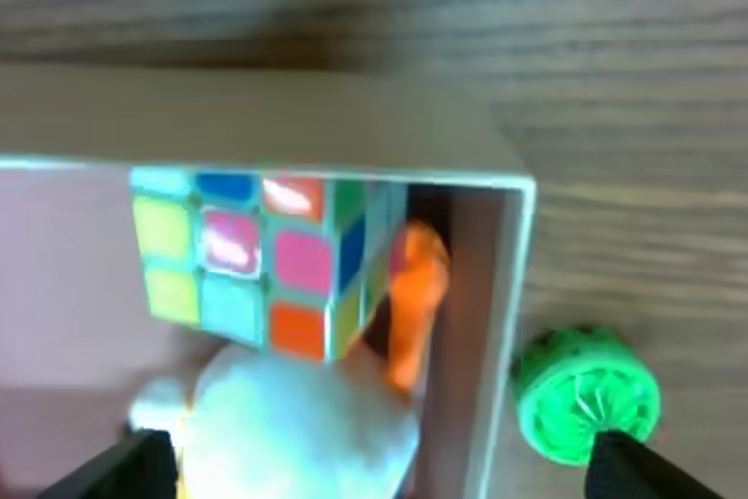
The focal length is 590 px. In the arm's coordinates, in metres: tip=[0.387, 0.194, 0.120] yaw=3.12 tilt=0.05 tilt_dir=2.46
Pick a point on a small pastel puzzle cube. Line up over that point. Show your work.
Small pastel puzzle cube: pixel (264, 244)
Where the gripper would land: (362, 271)
Gap right in the image ≈ -0.024 m
Gap up in the image ≈ 0.009 m
Image right, in the arm's axes = (cos(yaw), sin(yaw)) = (cos(3.12), sin(3.12)) = (-1.000, 0.022)
Image up, in the arm's axes = (-sin(yaw), cos(yaw)) = (-0.022, -1.000)
Move = gap right × image right + gap up × image up = -0.024 × (-1.000, 0.022) + 0.009 × (-0.022, -1.000) = (0.024, -0.010) m
New position = tip + move = (0.387, 0.194) + (0.024, -0.010) = (0.411, 0.184) m
Distance to move = √(0.024² + (-0.010)²) = 0.026 m
Lined up already (within 0.02 m)? 0.026 ≥ 0.02, so no
